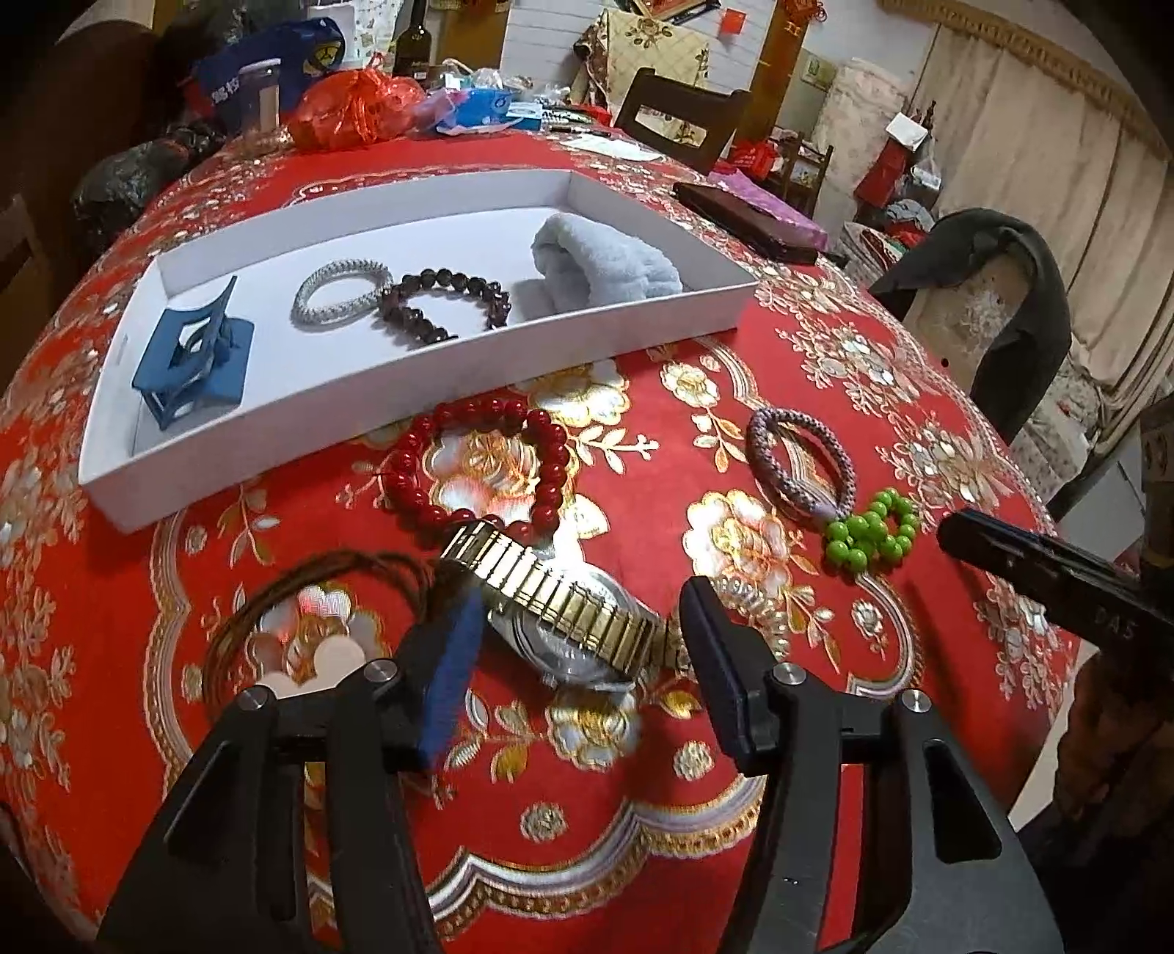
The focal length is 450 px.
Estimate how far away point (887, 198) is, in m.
2.147
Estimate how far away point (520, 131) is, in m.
0.581
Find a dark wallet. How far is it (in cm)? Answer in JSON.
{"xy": [727, 210], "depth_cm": 38.3}
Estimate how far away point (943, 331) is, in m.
0.921
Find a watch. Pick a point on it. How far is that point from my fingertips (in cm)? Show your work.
Where the fingertips would meet: at (580, 597), depth ≈ 13.1 cm
Watch: at (560, 614), depth ≈ 11.3 cm
Forward = object depth - fingertip depth = 11.3 - 13.1 = -1.8 cm
Right of the fingertips ≈ -0.5 cm
Down from the fingertips ≈ 0.0 cm
Distance = sqrt(forward^2 + right^2 + down^2) = sqrt((-1.8)^2 + (-0.5)^2 + 0.0^2) = 1.9 cm
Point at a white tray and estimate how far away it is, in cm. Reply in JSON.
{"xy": [315, 389], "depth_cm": 12.4}
